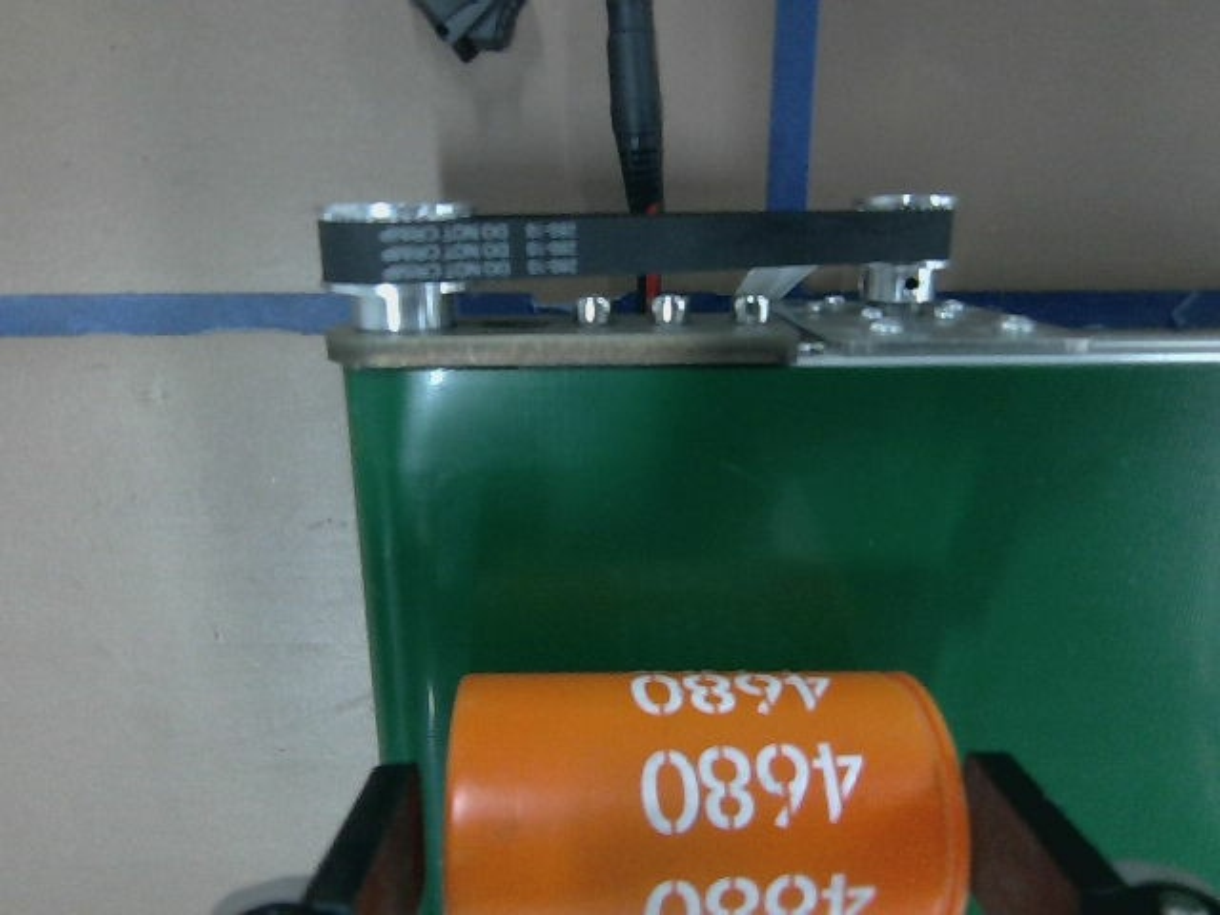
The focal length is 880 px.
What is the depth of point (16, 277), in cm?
20.8
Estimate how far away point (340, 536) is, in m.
0.233
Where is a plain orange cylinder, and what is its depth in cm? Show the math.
Location: (700, 792)
Edge pixels: (448, 793), (963, 793)
Size in pixels = 963 - 448 = 515 px
Physical size: about 8.0 cm
Distance from the camera = focal length * physical size / size in pixels = 880 * 8.0 / 515 = 13.7 cm
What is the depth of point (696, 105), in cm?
20.6
